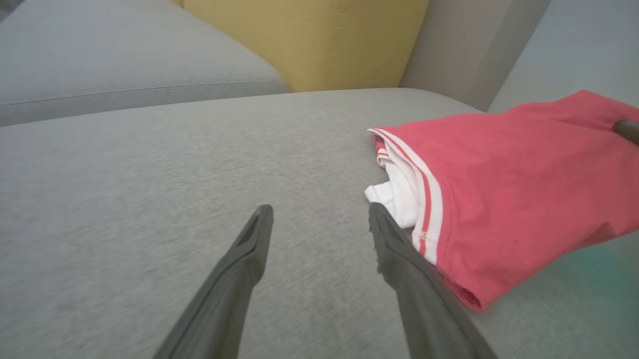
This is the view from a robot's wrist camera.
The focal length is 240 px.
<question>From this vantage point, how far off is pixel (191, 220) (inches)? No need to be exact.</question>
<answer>6 inches.</answer>
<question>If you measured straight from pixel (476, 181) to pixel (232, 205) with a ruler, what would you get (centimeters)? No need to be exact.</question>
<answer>17 centimeters.</answer>
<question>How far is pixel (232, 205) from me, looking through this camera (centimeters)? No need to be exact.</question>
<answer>16 centimeters.</answer>
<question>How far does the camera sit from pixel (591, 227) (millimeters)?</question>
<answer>141 millimeters.</answer>
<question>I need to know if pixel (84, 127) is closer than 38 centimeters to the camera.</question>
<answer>Yes.</answer>
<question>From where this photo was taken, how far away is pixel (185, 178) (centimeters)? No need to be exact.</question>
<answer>17 centimeters.</answer>
